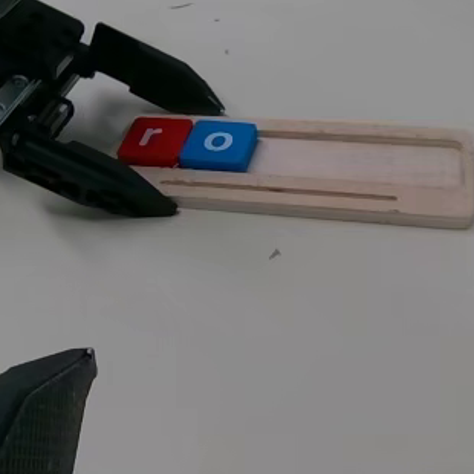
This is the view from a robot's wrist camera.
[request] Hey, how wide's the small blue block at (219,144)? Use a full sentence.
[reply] Measured across, the small blue block at (219,144) comes to 3.3 cm.
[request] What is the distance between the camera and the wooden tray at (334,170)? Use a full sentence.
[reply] Looking through the camera, the wooden tray at (334,170) is about 27.3 cm away.
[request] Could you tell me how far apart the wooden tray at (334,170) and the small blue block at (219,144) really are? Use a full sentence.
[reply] The 3D distance between the wooden tray at (334,170) and the small blue block at (219,144) comes to 5.5 cm.
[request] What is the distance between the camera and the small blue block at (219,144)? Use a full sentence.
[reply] Along the camera's viewing axis, the small blue block at (219,144) is 28.2 cm out.
